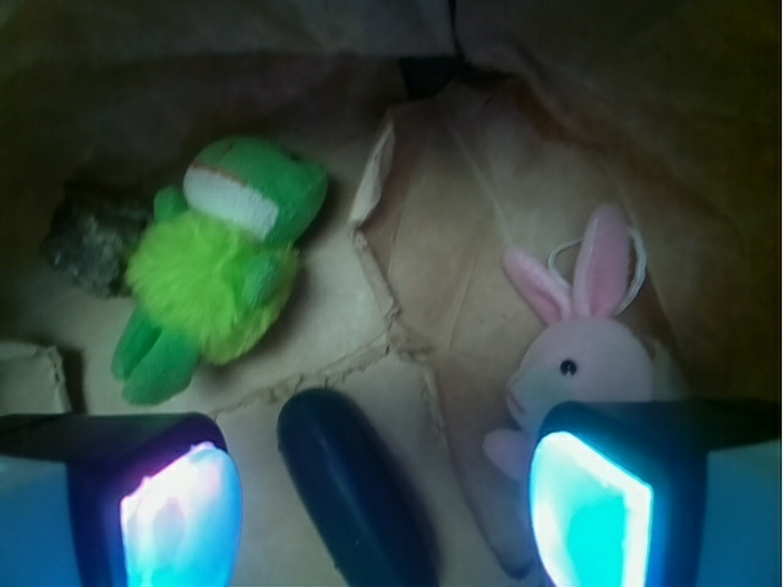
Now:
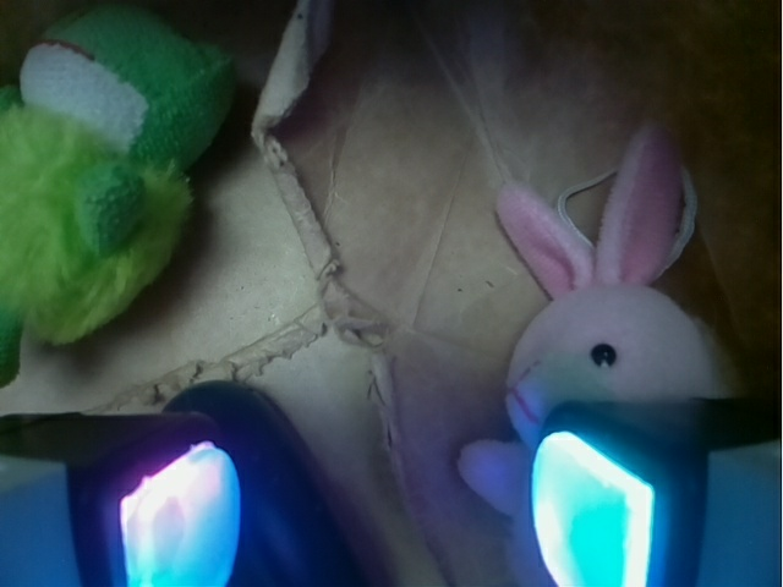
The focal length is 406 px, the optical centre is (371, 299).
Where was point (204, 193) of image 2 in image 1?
[302, 256]
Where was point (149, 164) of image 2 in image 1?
[277, 247]
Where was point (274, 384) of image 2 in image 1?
[353, 389]
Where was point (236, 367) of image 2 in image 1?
[327, 377]
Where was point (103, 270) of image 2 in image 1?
[254, 317]
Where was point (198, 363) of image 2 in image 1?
[301, 375]
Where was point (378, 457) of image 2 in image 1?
[426, 440]
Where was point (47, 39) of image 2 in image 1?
[207, 165]
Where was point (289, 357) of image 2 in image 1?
[363, 370]
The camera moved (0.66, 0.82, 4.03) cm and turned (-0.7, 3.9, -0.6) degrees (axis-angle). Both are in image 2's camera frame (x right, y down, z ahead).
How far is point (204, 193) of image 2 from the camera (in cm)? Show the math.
Same point in image 1: (302, 256)
Lens distortion: small
Without the rotation = (302, 256) rotated by (0.7, -3.9, 0.6) degrees = (274, 249)
Disparity in x = 274 - 204 = 70 px
Pixels from centre = 274 - 371 = -97 px
Depth = (focal length · move right - pixels from centre · move ahead) / disparity = (406 · 0.66 - (-97) · 4.03) / 70 = (267.96 - (-390.91)) / 70 = 658.87 / 70 = 9.4 cm
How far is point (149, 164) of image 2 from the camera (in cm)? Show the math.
Same point in image 1: (277, 247)
Lens distortion: small
Without the rotation = (277, 247) rotated by (0.7, -3.9, 0.6) degrees = (248, 240)
Disparity in x = 248 - 149 = 99 px
Pixels from centre = 248 - 371 = -123 px
Depth = (focal length · move right - pixels from centre · move ahead) / disparity = (406 · 0.66 - (-123) · 4.03) / 99 = (267.96 - (-495.69)) / 99 = 763.65 / 99 = 7.7 cm
